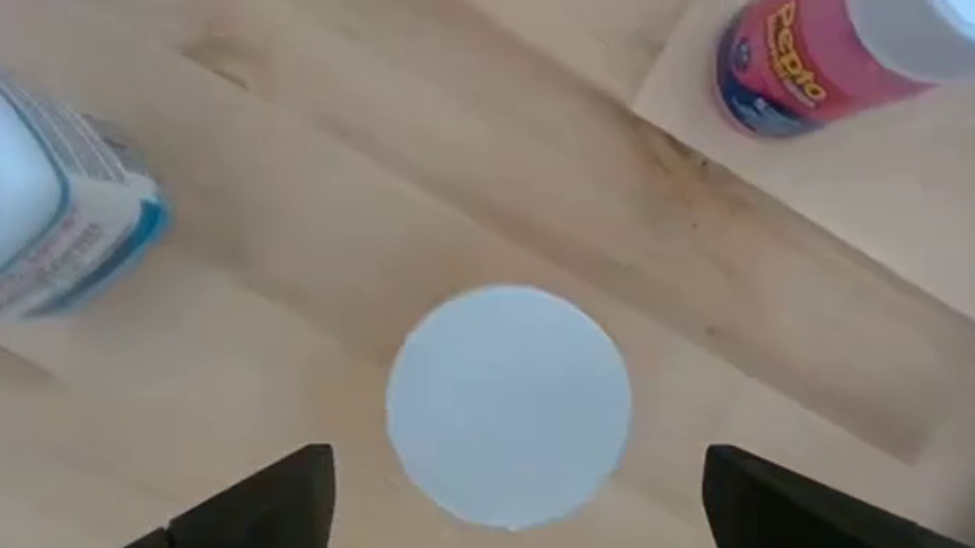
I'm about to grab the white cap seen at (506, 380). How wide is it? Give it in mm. 41 millimeters
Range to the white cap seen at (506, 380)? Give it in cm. 11.1 centimeters
